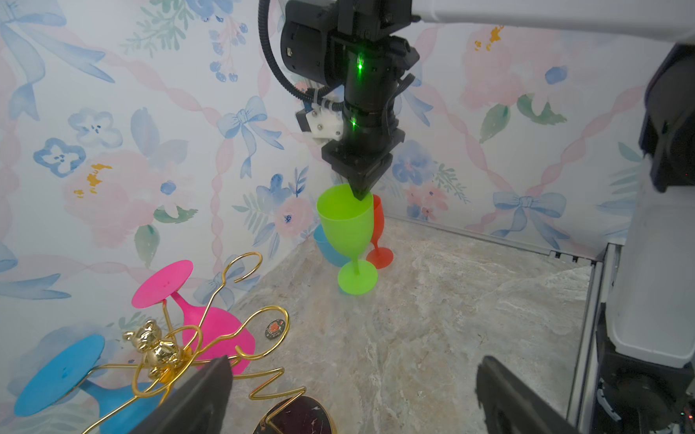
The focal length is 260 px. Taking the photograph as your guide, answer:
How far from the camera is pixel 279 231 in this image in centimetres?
83.2

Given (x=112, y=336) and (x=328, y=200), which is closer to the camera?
(x=328, y=200)

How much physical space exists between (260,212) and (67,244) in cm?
38.8

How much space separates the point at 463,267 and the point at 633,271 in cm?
36.5

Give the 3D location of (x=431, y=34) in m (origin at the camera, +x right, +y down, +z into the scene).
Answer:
(0.171, -0.348, 0.533)

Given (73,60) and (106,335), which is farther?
(106,335)

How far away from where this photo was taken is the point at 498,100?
51.5 cm

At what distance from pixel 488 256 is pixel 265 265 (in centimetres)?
61.7

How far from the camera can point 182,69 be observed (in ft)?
1.95

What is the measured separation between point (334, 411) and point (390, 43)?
510mm

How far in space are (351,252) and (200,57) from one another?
55.9 centimetres

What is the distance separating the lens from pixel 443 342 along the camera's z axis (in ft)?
1.59

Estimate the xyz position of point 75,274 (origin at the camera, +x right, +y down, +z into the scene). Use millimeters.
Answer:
(-528, 104, 526)

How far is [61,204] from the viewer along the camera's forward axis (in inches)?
19.64

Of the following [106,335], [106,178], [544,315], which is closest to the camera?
[544,315]

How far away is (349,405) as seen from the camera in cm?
45.2

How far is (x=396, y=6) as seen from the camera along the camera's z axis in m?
0.20

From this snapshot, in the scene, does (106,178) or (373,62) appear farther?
(106,178)

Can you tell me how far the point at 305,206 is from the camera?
886 mm

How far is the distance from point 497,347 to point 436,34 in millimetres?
566

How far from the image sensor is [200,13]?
598 mm

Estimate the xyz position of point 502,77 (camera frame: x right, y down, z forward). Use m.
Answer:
(0.292, -0.246, 0.490)

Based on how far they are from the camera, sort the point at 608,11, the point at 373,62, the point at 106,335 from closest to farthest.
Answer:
the point at 608,11, the point at 373,62, the point at 106,335
